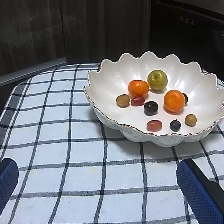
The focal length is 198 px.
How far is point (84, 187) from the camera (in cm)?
27.2
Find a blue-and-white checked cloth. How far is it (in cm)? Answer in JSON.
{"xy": [84, 191], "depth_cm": 26.8}
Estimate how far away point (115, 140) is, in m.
0.348
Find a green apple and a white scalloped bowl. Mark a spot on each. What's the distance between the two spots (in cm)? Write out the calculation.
Green apple: at (157, 79), depth: about 42.8 cm
White scalloped bowl: at (202, 82), depth: about 40.2 cm
Difference in the image plane: about 10.7 cm
Depth difference = 42.8 - 40.2 = 2.6 cm
Total distance = sqrt(difference in the image plane^2 + depth difference^2) = sqrt(10.7^2 + 2.6^2) = 11.0 cm
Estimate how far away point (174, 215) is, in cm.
22.5
